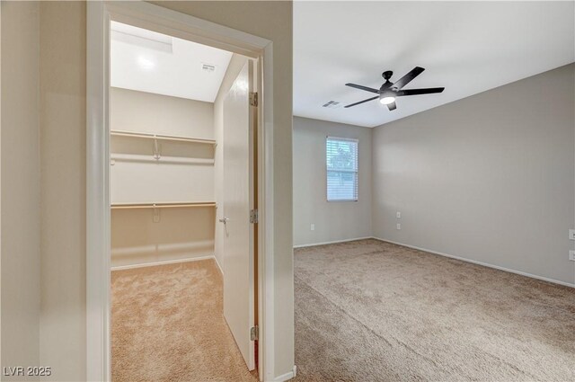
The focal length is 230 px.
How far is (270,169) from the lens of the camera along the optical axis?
1.34 meters

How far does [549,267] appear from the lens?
291cm

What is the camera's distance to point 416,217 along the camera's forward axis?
450 cm

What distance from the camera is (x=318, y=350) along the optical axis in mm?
1680

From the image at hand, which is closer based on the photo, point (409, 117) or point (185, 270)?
point (185, 270)

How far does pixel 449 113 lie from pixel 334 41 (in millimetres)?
2879

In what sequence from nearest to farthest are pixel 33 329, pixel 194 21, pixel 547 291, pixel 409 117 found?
pixel 33 329 → pixel 194 21 → pixel 547 291 → pixel 409 117

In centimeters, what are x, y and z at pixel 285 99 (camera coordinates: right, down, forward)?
(-1, -55, 138)

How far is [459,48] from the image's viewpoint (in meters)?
2.37

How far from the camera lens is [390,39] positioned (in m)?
2.23

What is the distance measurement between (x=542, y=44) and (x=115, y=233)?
18.4 feet

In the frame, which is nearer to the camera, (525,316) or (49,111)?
(49,111)

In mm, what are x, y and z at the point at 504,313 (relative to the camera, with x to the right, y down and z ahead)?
(2067, 1164, 2174)

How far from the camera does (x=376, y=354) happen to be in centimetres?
163

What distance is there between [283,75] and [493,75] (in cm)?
328

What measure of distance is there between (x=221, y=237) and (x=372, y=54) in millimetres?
2944

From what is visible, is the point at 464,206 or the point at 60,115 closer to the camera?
the point at 60,115

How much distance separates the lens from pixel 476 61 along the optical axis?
8.64ft

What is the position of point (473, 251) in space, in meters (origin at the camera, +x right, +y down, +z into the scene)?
(2.98, 0.96, 3.65)

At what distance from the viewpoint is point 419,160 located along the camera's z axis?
447 centimetres

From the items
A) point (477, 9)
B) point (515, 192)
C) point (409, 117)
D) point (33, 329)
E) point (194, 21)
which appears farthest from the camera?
point (409, 117)

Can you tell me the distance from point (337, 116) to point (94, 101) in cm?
426

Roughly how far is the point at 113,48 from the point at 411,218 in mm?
5239
